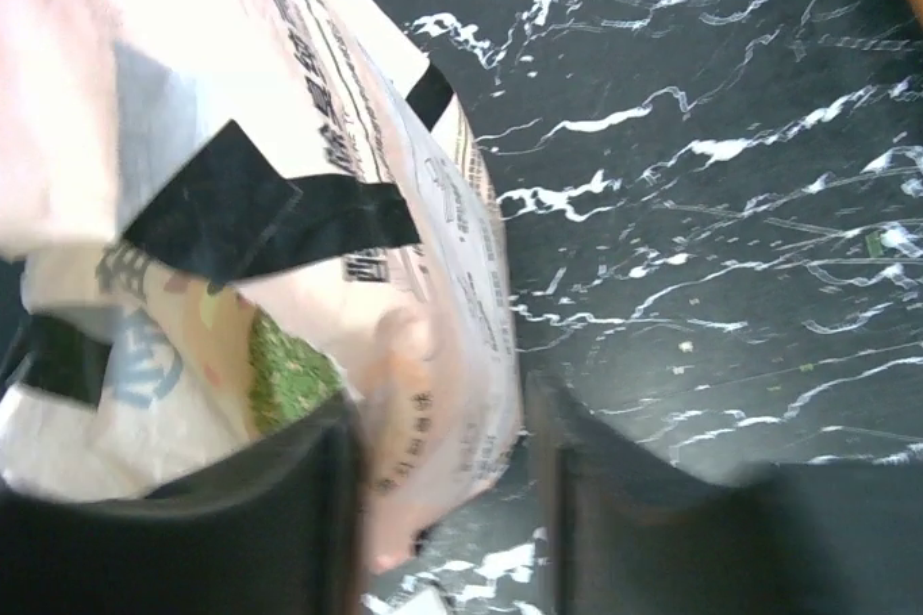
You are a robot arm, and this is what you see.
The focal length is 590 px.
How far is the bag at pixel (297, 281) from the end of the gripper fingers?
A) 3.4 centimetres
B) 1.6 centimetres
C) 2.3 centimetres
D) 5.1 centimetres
D)
